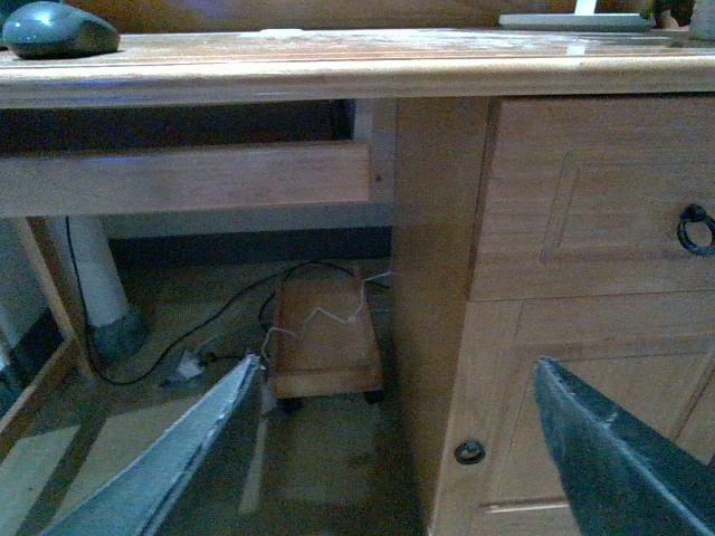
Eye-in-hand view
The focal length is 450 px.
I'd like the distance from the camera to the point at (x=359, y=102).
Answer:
Approximately 33.7 centimetres.
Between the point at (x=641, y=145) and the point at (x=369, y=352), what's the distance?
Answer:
roughly 77.5 centimetres
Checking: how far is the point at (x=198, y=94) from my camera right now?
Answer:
31.7 centimetres.
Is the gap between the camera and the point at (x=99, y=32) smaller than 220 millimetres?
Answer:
No.
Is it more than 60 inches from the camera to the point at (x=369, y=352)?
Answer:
No.
